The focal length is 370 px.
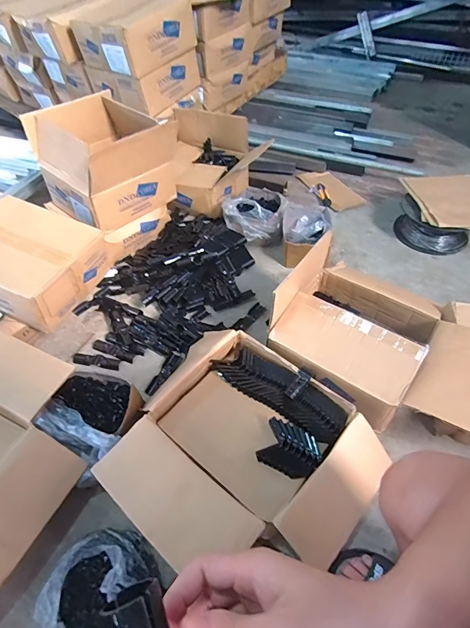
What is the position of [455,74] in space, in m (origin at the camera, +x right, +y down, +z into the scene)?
(1.278, -1.383, 2.103)

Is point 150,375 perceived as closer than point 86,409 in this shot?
No

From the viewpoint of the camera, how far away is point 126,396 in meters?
0.839

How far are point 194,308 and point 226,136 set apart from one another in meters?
0.739

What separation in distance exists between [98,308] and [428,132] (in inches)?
67.81

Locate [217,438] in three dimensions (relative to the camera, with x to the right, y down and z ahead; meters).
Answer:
(-0.036, 0.256, 0.748)

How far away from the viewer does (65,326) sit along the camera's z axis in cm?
106.8

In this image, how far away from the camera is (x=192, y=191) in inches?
49.68

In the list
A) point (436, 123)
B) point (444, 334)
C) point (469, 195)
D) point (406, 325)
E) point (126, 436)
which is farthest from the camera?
point (436, 123)

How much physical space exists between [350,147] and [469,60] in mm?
1210

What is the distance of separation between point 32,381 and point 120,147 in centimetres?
63.6

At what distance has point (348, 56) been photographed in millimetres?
2269

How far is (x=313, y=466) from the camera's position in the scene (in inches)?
26.42

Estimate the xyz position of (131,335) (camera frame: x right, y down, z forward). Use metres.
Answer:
(-0.282, 0.059, 0.998)

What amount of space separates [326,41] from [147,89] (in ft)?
5.534

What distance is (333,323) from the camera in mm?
809

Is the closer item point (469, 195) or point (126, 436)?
point (126, 436)

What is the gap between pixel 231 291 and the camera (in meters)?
1.087

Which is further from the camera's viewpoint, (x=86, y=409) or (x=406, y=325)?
(x=406, y=325)

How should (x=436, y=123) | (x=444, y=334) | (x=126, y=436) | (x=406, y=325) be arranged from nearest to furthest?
(x=126, y=436) < (x=444, y=334) < (x=406, y=325) < (x=436, y=123)

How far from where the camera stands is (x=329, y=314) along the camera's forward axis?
0.822m

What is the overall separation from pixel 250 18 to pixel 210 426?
1597mm

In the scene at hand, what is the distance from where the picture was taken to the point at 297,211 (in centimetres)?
124.1
